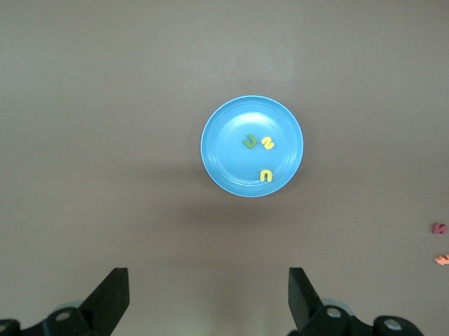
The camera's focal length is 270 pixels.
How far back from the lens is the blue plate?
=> The blue plate has a depth from the camera of 0.538 metres.
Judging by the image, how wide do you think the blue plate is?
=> Measured across, the blue plate comes to 0.196 metres.
